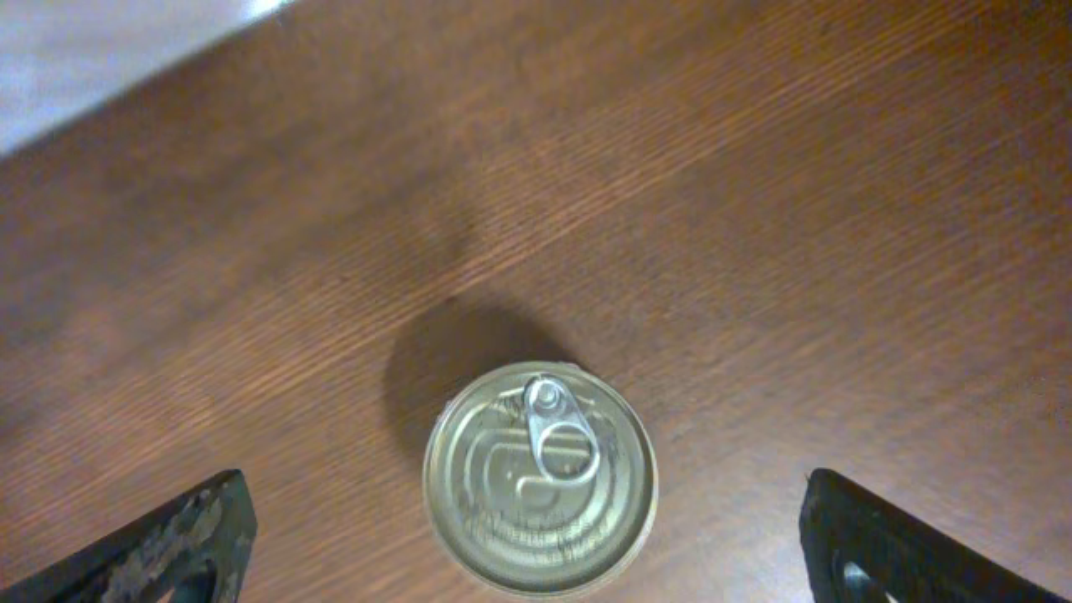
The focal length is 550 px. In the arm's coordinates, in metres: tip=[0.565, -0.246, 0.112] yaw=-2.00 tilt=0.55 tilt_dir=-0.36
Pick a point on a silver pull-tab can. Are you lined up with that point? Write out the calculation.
Silver pull-tab can: pixel (541, 476)
Going straight down, the gripper lands at: (542, 431)
Gap right in the picture ≈ -0.001 m
Gap up in the picture ≈ -0.016 m
Picture right, in the arm's axes = (cos(yaw), sin(yaw)) = (cos(-2.00), sin(-2.00)) = (-0.416, -0.909)
Picture up, in the arm's axes = (-sin(yaw), cos(yaw)) = (0.909, -0.416)
Move = gap right · picture right + gap up · picture up = -0.001 · (-0.416, -0.909) + (-0.016) · (0.909, -0.416) = (-0.014, 0.008) m
New position = tip + move = (0.565, -0.246) + (-0.014, 0.008) = (0.551, -0.238) m
Length of the move = √((-0.014)² + 0.008²) = 0.016 m
Lined up (within 0.02 m)? 0.016 < 0.02, so yes
